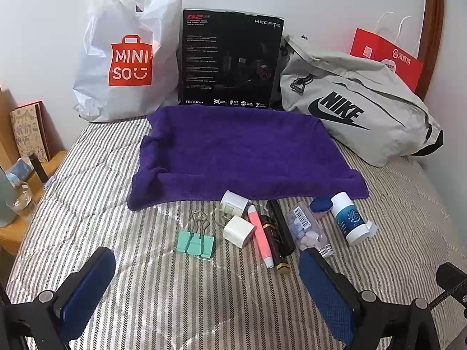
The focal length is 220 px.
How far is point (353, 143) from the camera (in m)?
0.39
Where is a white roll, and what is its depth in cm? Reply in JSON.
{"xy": [234, 202], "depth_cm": 27.5}
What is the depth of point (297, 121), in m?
0.43
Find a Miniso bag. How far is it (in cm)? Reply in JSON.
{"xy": [130, 52], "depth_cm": 32.9}
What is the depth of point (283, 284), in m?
0.22
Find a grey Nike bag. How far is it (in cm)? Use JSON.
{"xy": [354, 112], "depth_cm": 35.8}
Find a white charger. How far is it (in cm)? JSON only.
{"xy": [239, 229], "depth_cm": 24.9}
